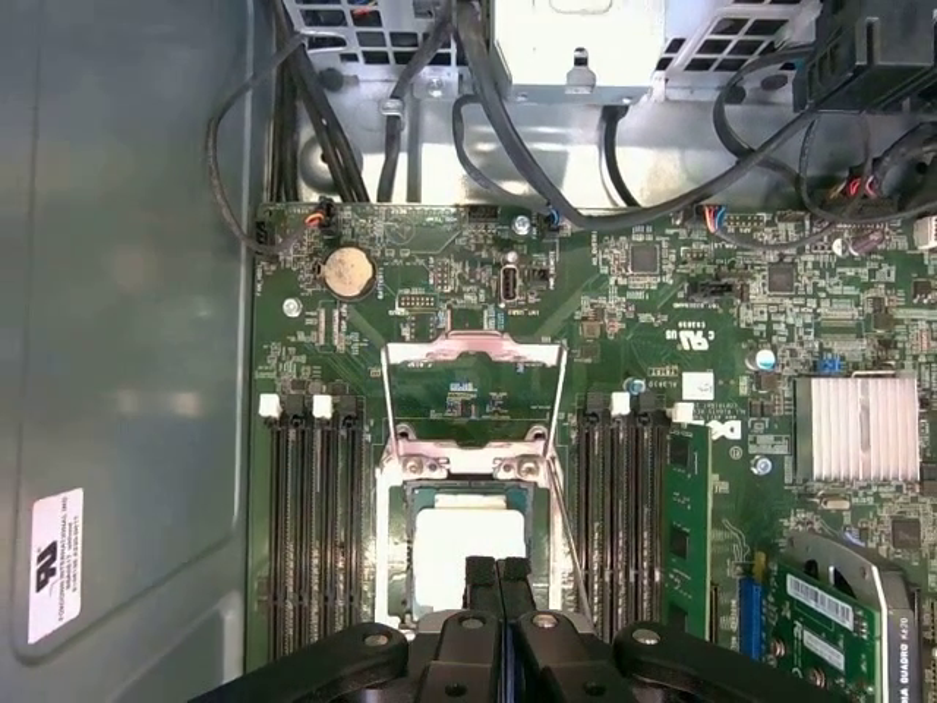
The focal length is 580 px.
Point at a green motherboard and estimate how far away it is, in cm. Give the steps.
Location: (697, 380)
Edges: (589, 612), (607, 233)
Span in pixels = √((607 − 589)² + (612 − 233)²) = 379 px
Actual span ≈ 15.5 cm
Depth = focal length × actual span ÷ span in pixels = 580 × 15.5 ÷ 379 = 23.7 cm
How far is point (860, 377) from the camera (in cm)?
23.9
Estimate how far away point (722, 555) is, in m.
0.24
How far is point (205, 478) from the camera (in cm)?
20.3
